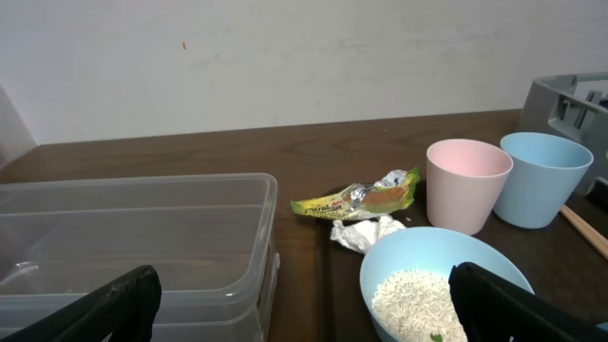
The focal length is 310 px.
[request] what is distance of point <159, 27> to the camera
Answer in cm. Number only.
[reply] 52.4
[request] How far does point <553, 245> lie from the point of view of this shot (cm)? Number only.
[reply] 30.3
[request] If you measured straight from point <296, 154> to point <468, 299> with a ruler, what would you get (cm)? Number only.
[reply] 43.6
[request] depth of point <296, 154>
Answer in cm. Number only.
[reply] 51.4
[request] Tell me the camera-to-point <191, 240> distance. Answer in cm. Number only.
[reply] 32.2
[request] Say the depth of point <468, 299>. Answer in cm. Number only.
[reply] 8.7
